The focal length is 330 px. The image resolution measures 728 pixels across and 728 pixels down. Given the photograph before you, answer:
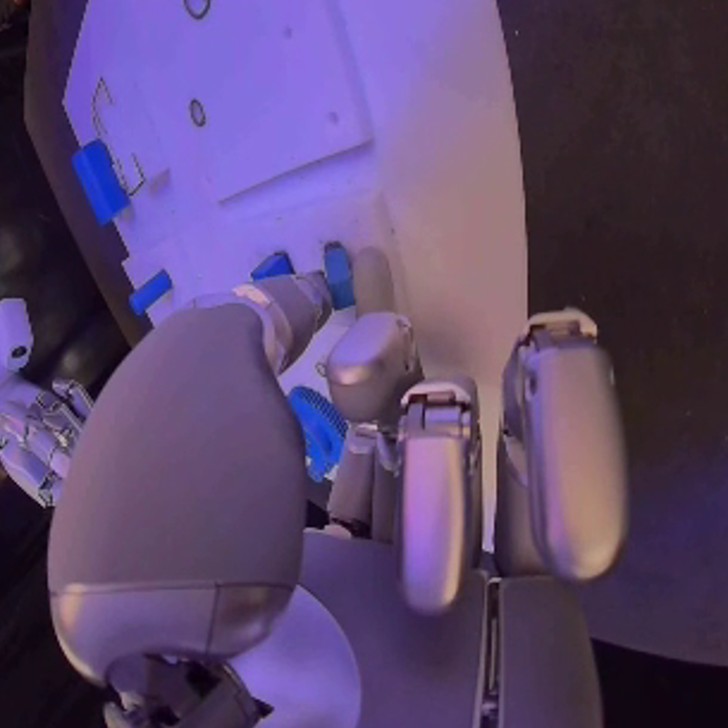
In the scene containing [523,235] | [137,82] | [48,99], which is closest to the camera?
[523,235]

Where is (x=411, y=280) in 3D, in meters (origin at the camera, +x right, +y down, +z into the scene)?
(0.021, -0.028, 0.138)

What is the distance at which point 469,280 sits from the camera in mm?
126

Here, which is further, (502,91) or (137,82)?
(137,82)

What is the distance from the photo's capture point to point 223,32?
0.102 metres

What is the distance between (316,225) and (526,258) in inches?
3.53

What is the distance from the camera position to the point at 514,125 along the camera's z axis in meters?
0.088

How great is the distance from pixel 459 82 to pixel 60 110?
0.424 metres

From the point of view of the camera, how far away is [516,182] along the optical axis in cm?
9.8

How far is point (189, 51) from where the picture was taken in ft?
0.372

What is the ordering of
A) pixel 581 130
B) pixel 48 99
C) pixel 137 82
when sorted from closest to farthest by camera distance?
pixel 581 130 → pixel 137 82 → pixel 48 99

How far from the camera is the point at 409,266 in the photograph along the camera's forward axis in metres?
0.134

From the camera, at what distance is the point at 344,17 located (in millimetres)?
87

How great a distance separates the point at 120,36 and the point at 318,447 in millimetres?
264

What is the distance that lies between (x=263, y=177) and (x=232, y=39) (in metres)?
0.054

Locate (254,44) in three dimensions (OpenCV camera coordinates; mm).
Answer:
(-41, -105, 101)

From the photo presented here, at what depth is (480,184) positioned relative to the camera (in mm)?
104

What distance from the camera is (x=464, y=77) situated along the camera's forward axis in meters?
0.085

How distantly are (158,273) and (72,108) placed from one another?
184 millimetres

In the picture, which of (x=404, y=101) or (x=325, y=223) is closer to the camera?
(x=404, y=101)

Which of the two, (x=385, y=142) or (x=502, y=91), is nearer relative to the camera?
(x=502, y=91)

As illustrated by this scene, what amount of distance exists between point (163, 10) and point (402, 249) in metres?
0.157

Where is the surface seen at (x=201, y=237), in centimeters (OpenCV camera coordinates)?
(-11.0, -7.0, 19.6)
